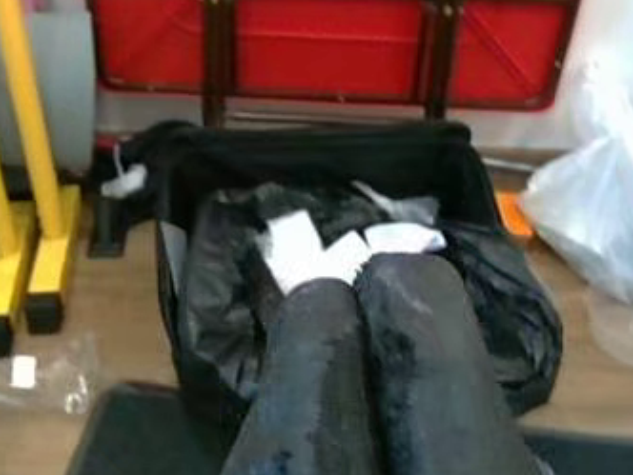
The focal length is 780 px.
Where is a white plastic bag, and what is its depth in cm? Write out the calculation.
Pixel: (597, 203)
Edges: (581, 273), (632, 104)
Apparent size = sqrt((632 - 581)**2 + (273 - 104)**2) = 177 px
Real size ~ 30.9 cm
Distance from the camera = focal length * real size / apparent size = 780 * 30.9 / 177 = 136.2 cm
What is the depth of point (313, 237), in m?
1.129
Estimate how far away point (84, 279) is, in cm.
132.8
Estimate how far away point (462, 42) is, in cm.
138.5
